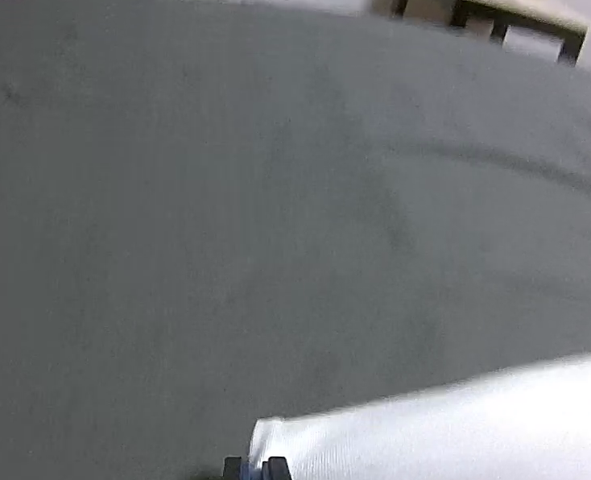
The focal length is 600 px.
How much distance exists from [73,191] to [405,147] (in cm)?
17.3

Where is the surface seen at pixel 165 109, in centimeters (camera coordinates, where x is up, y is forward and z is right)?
(7.2, 32.0, -6.9)

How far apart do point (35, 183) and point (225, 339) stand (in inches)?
4.79

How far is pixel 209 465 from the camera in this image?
16.2 centimetres

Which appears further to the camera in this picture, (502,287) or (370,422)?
(502,287)

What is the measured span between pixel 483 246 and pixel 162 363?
0.15m

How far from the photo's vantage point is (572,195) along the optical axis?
33.2 cm

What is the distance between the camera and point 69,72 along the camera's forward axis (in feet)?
1.15

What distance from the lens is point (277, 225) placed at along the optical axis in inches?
9.85

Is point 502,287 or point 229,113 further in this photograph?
point 229,113

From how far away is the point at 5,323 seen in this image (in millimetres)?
189

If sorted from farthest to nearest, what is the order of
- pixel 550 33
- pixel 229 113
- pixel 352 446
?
1. pixel 550 33
2. pixel 229 113
3. pixel 352 446

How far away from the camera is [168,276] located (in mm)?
219

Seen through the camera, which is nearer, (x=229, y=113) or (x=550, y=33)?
(x=229, y=113)

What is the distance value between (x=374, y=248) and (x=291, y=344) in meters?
0.07

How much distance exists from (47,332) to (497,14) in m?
1.41

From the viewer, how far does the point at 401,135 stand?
13.22 inches

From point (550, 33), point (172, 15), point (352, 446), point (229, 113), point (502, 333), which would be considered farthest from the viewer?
point (550, 33)

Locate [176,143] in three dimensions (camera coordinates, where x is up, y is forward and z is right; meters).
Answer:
(0.048, 0.292, -0.057)

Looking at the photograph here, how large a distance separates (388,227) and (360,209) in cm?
1.6

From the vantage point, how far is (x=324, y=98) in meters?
0.36

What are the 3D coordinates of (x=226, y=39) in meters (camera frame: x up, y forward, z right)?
(0.144, 0.420, -0.047)

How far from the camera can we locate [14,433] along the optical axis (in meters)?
0.16
